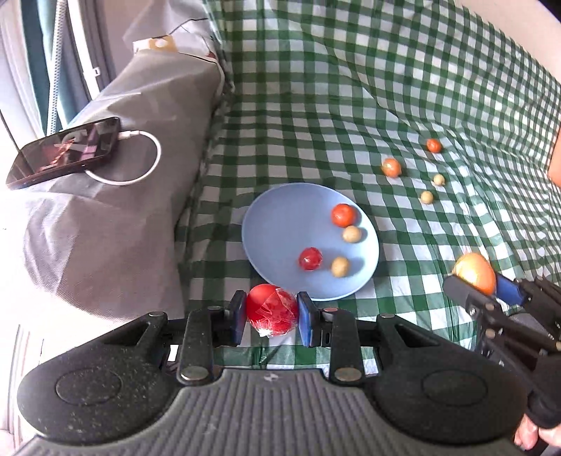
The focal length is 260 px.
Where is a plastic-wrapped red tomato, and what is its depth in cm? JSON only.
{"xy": [310, 259], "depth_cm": 33.3}
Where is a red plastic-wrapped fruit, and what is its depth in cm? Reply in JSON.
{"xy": [271, 307], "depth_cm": 12.9}
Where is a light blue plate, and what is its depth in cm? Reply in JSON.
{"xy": [289, 219], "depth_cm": 39.0}
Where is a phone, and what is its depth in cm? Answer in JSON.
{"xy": [76, 149], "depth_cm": 21.0}
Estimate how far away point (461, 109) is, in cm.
58.6
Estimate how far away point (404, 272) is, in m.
0.361
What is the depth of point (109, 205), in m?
0.212
